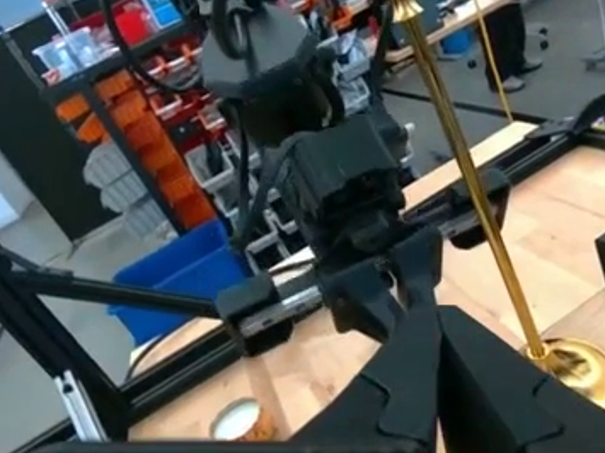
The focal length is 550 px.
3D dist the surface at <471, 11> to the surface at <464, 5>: 0.12 m
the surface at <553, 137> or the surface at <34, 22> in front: The surface at <553, 137>
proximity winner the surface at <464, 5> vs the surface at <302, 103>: The surface at <302, 103>
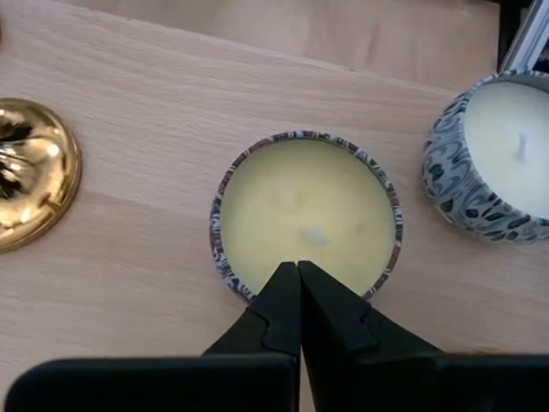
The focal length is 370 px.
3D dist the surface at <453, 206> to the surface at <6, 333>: 0.18 m
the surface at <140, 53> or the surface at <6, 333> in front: The surface at <6, 333>
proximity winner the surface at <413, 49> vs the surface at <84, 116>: The surface at <84, 116>
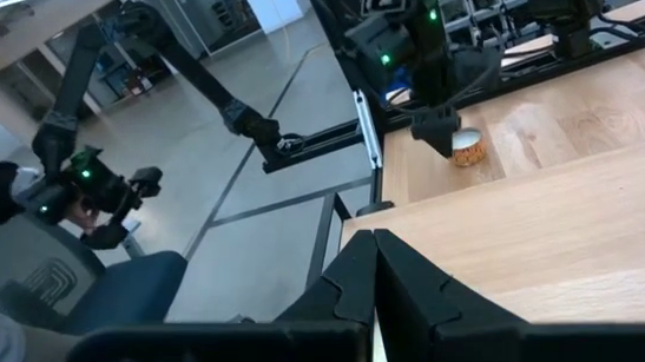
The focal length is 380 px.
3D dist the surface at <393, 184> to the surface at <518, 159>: 0.19 m
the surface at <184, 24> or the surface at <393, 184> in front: The surface at <393, 184>
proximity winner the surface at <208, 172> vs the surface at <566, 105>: The surface at <566, 105>
